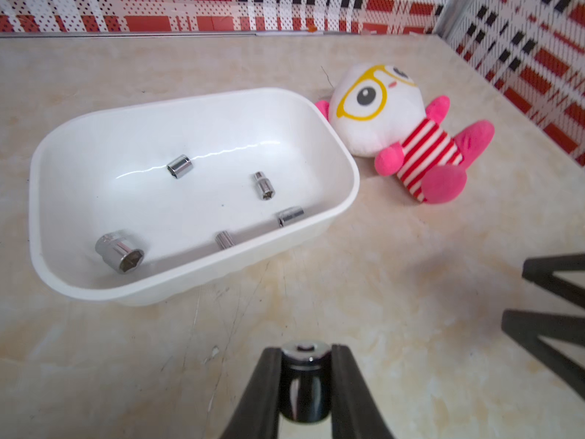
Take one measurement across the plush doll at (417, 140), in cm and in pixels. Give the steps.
Physical size ≈ 18.2 cm
Edges: (334, 90), (466, 169)
Apparent size = √((466 − 334)² + (169 − 90)²) = 154 px
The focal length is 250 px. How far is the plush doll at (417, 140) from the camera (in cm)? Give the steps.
Distance from the camera = focal length × physical size ÷ apparent size = 250 × 18.2 ÷ 154 = 29.5 cm
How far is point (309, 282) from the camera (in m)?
0.24
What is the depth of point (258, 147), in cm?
30.9
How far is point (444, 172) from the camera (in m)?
0.26
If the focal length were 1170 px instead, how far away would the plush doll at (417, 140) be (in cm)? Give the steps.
Distance from the camera = focal length × physical size ÷ apparent size = 1170 × 18.2 ÷ 154 = 138.3 cm
